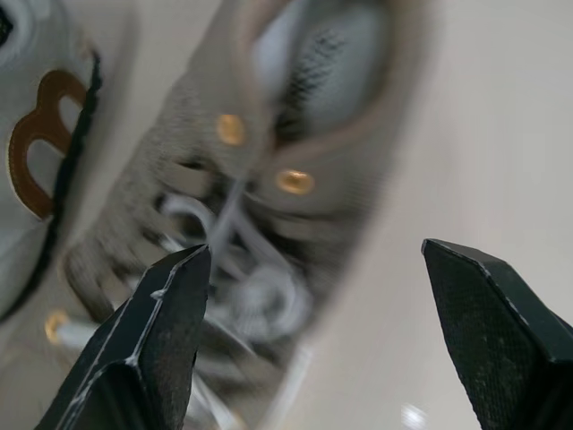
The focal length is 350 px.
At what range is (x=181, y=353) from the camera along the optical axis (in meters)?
0.075

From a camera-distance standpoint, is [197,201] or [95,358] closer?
[95,358]

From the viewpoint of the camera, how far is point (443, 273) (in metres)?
0.091

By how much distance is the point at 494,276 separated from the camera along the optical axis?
0.235 feet

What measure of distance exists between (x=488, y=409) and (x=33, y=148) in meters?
0.172

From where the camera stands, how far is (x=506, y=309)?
0.065 meters

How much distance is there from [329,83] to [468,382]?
0.087 meters

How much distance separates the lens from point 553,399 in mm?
57

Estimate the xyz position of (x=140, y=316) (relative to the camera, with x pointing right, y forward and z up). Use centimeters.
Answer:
(-2.7, 6.4, -1.8)

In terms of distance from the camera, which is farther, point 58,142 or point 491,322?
point 58,142

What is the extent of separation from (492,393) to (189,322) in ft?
0.217

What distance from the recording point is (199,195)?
0.350 ft

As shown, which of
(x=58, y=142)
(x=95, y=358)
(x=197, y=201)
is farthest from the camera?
(x=58, y=142)

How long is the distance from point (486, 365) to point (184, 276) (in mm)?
67

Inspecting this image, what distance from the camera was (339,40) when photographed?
0.110 meters

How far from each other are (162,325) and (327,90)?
79 mm

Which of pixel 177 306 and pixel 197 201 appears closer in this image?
pixel 177 306

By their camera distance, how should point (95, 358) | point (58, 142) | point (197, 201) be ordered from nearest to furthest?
1. point (95, 358)
2. point (197, 201)
3. point (58, 142)

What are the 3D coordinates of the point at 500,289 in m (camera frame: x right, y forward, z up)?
(0.042, 0.068, -0.014)

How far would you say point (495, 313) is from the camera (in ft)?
0.224

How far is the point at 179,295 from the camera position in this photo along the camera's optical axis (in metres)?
0.076

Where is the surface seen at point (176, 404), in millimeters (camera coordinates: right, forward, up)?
(-22, 71, -38)
